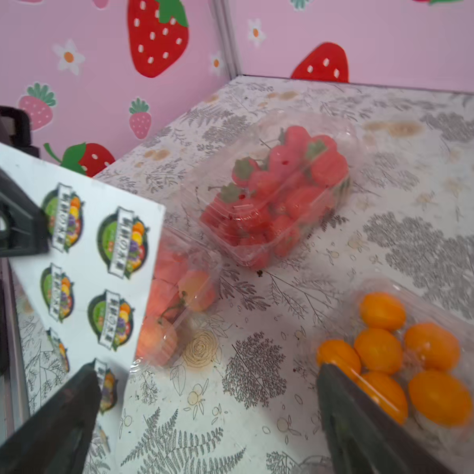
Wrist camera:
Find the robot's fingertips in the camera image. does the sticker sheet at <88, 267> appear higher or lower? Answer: Higher
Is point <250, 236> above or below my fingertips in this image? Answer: Above
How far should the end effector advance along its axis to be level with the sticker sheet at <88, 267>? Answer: Around 1.2 cm
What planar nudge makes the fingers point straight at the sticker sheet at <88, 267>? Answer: 4.0 cm left / 3.8 cm up
